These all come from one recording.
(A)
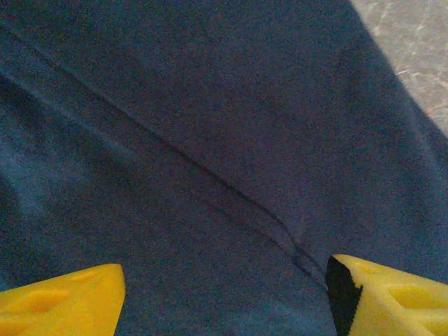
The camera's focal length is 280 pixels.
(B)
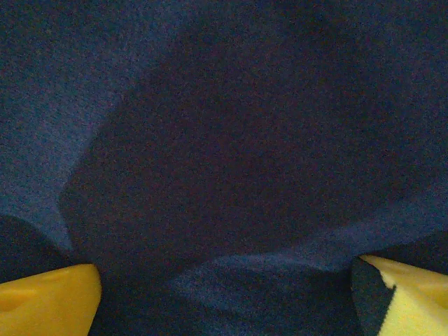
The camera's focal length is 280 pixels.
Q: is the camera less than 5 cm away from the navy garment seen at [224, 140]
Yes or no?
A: No
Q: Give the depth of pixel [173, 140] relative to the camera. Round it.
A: I'd estimate 9 cm.
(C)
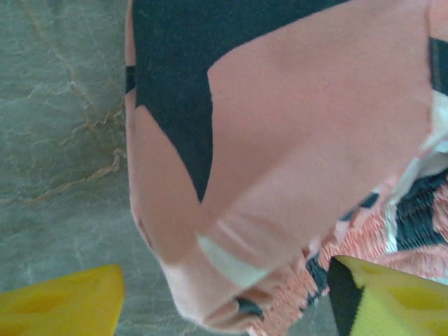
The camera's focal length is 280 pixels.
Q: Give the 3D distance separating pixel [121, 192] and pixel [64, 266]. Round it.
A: 5 cm
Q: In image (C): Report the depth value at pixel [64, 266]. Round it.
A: Around 12 cm.
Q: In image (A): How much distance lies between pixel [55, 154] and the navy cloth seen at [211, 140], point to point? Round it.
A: Approximately 7 cm.
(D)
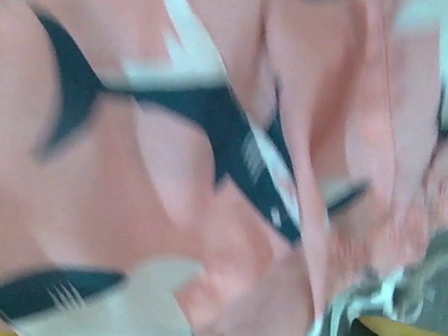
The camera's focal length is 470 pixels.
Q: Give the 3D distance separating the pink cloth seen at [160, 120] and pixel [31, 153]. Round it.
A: Estimated: 5 cm.
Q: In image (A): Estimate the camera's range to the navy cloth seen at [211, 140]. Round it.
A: It's roughly 13 cm from the lens.
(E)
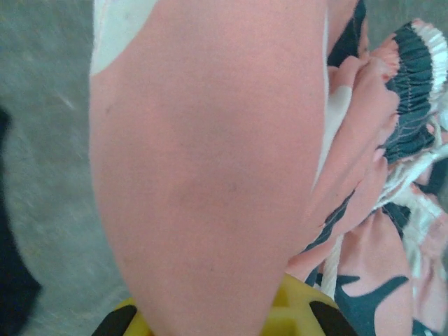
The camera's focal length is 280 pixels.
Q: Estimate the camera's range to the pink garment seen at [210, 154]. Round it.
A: About 6 cm from the camera.
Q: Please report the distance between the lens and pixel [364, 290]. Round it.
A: It's roughly 20 cm from the lens.
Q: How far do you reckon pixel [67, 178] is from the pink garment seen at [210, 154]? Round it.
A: Somewhere around 21 cm.
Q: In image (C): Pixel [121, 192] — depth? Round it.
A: Close to 11 cm.
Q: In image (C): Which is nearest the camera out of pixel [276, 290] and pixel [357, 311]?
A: Pixel [357, 311] is closest.
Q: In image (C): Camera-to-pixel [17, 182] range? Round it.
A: 10 cm, roughly.
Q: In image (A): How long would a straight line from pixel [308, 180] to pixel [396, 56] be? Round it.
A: ~8 cm
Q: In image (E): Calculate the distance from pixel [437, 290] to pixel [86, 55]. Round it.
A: Around 36 cm, point to point.
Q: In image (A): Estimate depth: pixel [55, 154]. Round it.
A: 12 cm, roughly.
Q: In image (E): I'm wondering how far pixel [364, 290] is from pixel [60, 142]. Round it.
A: Roughly 27 cm in a straight line.
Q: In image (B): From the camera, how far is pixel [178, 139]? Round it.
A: Its depth is about 9 cm.
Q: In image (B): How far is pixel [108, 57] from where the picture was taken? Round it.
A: 8 cm from the camera.
